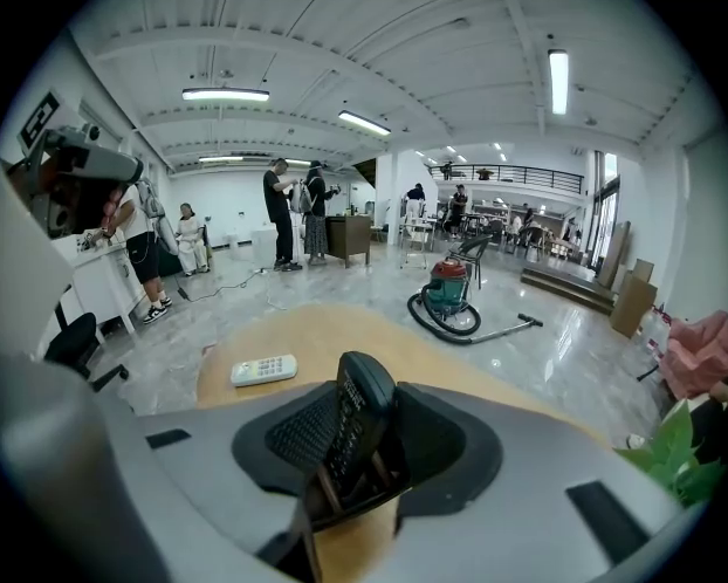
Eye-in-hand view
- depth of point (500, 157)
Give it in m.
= 3.20
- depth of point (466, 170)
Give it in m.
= 4.17
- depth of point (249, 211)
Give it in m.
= 4.76
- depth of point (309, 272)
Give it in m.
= 2.41
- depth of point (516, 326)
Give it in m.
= 1.18
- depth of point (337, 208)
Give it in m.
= 5.13
